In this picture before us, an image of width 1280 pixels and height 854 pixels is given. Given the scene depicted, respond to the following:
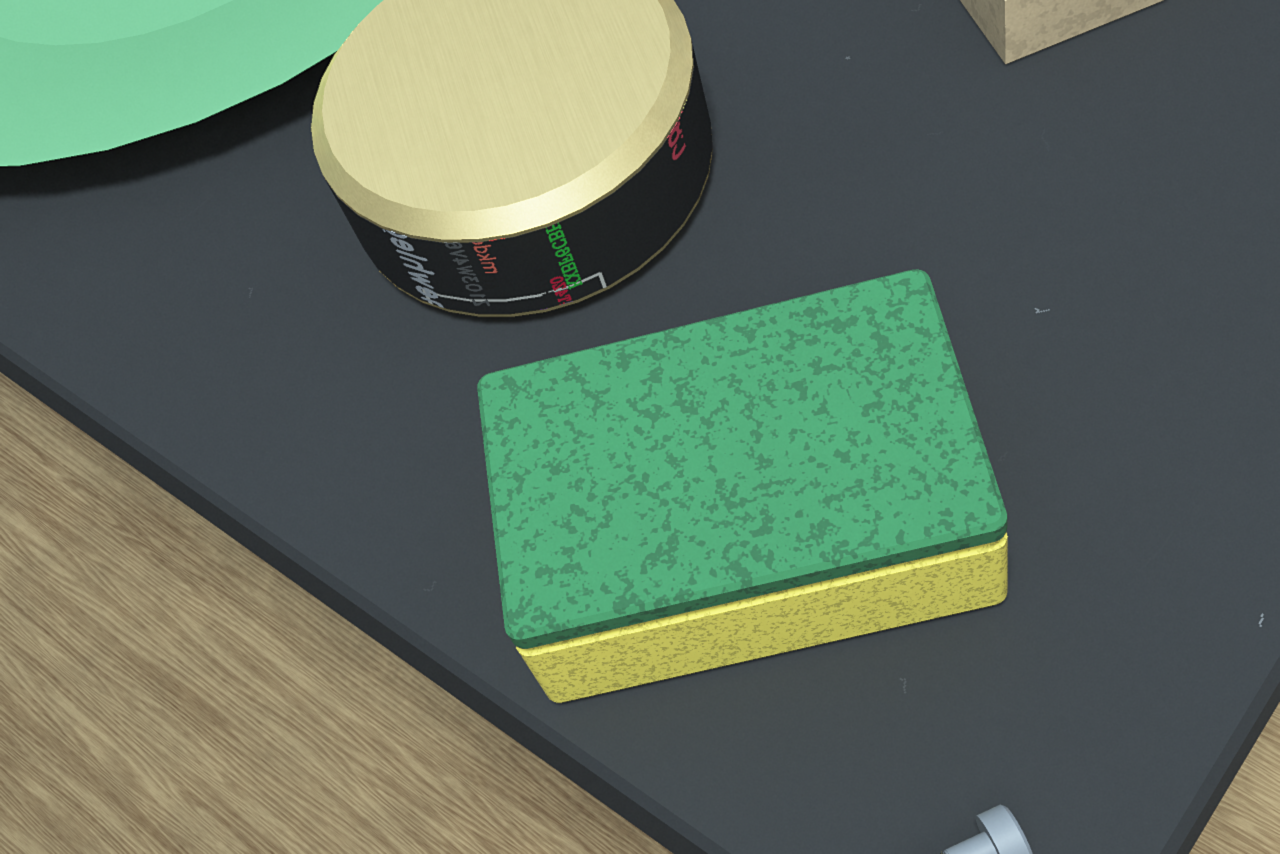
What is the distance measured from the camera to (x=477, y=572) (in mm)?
312

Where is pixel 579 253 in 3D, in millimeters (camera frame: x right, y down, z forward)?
(-13, -36, 325)

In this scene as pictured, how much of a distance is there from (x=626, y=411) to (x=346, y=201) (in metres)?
0.085

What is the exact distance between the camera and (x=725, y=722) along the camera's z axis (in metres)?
0.285

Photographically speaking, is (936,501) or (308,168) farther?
(308,168)

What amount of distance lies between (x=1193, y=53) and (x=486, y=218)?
0.527ft

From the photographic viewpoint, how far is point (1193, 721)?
10.56 inches

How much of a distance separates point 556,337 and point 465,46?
0.066m

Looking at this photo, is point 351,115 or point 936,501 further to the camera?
point 351,115

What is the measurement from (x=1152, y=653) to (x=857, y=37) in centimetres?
16.5

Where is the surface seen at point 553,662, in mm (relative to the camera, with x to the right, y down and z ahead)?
(-15, 42, 277)

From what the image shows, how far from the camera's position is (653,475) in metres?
0.278

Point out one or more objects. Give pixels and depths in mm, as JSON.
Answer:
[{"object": "can", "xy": [514, 145], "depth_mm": 322}]

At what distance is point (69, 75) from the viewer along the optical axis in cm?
40.2

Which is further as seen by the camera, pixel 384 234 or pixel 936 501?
pixel 384 234

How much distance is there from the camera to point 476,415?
332 millimetres

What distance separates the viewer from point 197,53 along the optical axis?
394 mm

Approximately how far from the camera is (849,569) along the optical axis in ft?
0.867
